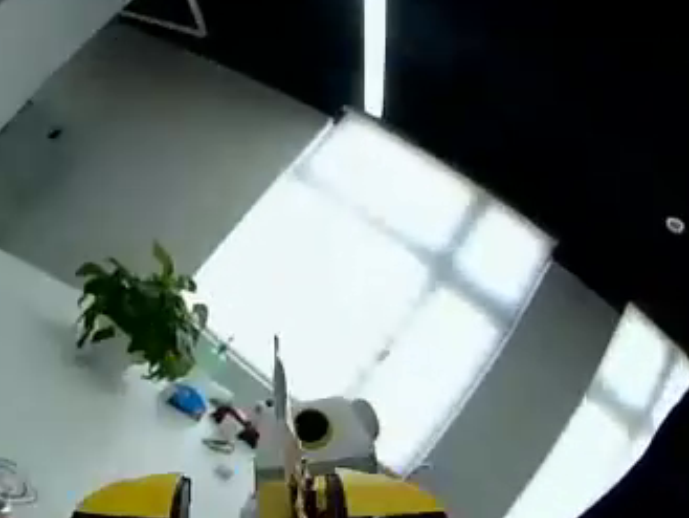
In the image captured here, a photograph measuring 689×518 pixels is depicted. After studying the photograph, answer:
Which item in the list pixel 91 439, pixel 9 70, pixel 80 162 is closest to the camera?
pixel 91 439

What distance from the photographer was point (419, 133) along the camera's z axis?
3.009m

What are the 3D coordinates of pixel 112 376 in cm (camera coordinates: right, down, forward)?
(-59.6, 30.8, 101.0)

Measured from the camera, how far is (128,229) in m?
2.694

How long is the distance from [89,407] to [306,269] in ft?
6.535

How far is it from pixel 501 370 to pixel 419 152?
60.40 inches

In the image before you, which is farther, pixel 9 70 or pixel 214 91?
pixel 214 91

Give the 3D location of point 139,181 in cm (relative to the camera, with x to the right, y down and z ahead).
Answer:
(-140.8, -55.4, 281.2)

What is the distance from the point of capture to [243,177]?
9.429 feet

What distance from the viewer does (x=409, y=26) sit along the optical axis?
2261 millimetres

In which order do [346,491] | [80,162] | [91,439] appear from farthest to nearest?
1. [80,162]
2. [91,439]
3. [346,491]

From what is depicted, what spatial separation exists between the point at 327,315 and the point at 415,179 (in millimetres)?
1088

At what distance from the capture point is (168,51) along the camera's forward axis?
3.235m

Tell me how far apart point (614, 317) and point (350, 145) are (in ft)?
7.218

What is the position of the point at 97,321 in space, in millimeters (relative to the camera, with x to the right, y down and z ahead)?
(-609, 157, 970)

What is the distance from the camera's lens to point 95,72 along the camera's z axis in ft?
10.231

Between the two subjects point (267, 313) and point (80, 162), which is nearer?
point (267, 313)

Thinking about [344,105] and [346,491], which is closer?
[346,491]

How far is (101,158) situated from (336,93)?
1811 mm

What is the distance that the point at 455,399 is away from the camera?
8.140 feet

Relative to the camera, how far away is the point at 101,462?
1.959 feet

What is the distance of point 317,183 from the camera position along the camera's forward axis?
290.4 cm

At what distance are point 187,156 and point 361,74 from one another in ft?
4.355
